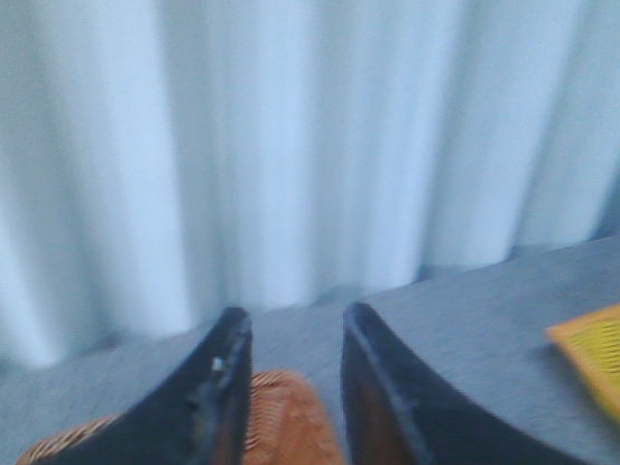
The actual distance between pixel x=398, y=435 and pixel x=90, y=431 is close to 0.422 m.
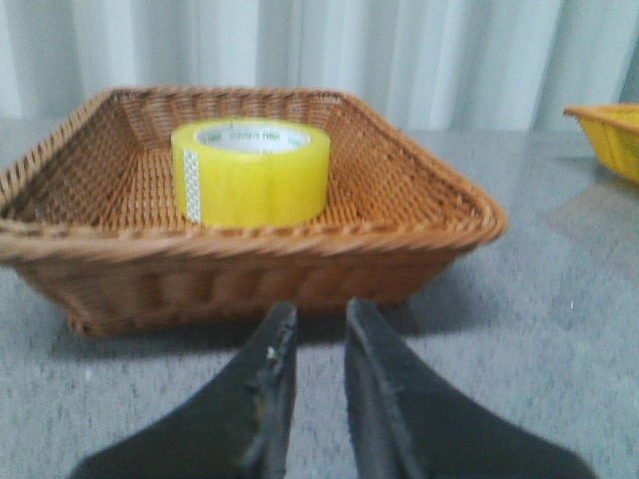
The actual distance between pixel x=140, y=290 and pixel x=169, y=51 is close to 0.483 m.
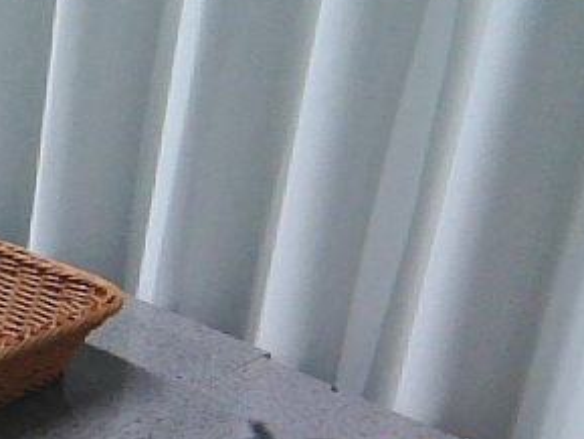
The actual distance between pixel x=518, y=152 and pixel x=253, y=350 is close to 0.275 m.
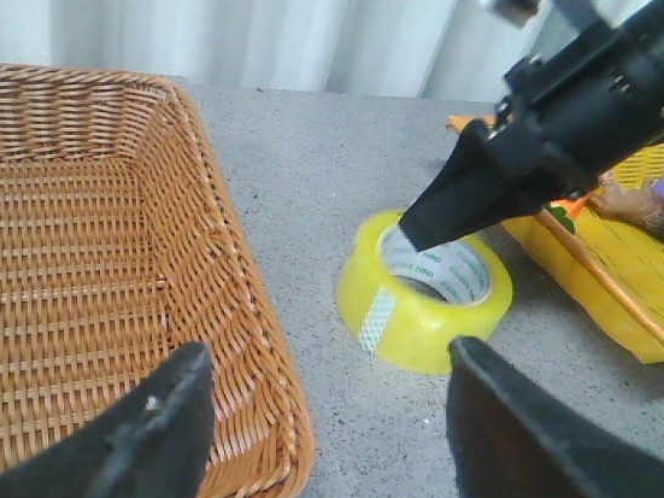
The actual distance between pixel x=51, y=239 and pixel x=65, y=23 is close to 0.265 m.
